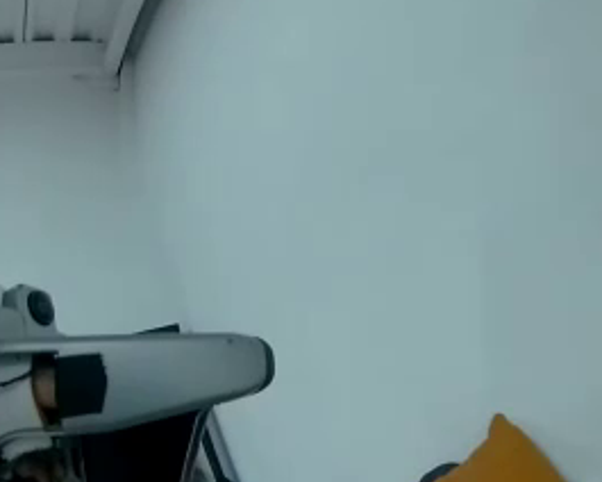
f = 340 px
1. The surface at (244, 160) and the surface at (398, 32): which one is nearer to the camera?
The surface at (398, 32).
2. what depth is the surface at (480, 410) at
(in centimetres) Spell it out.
Forty-five centimetres.
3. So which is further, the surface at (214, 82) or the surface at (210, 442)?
The surface at (210, 442).
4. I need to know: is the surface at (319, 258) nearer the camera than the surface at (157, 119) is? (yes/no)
Yes.
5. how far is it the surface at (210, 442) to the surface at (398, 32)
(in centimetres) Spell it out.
One hundred seventy centimetres.
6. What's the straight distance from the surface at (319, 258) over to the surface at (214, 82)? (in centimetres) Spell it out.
Seventy-nine centimetres.
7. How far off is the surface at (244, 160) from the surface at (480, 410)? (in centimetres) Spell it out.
Ninety centimetres.
